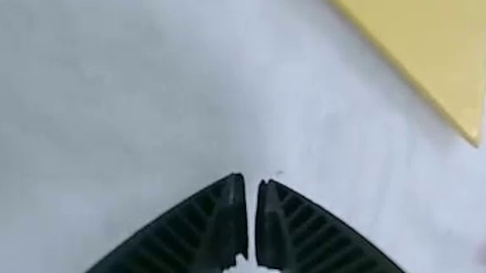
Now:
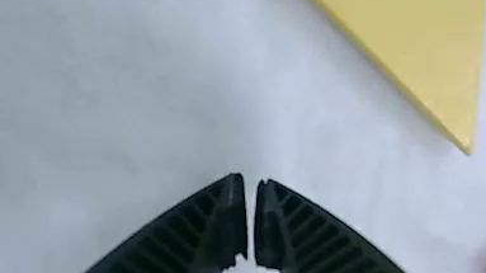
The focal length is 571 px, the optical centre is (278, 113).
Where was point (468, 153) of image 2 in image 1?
[476, 144]
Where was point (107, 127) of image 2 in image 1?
[112, 118]
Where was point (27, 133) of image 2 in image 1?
[31, 124]
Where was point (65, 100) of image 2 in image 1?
[69, 91]
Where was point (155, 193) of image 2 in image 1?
[160, 184]
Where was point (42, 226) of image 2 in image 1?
[47, 217]
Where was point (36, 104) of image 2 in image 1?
[40, 95]
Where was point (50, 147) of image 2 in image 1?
[54, 138]
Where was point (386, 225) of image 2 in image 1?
[392, 217]
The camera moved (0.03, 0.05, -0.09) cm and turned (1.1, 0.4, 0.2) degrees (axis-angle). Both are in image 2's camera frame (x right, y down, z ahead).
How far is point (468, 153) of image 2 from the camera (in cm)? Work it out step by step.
Same point in image 1: (476, 144)
Lens distortion: small
Without the rotation = (476, 144) rotated by (-1.1, -0.4, -0.2) degrees = (472, 154)
Parallax in x = 472 - 468 = 4 px, too small to triangulate
Depth by eye ≈ 12.2 cm
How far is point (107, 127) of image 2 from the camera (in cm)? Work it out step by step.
Same point in image 1: (112, 118)
Lens distortion: small
Without the rotation = (112, 118) rotated by (-1.1, -0.4, -0.2) degrees = (108, 130)
Parallax in y = 130 - 127 = 3 px, too small to triangulate
Depth by eye ≈ 12.4 cm
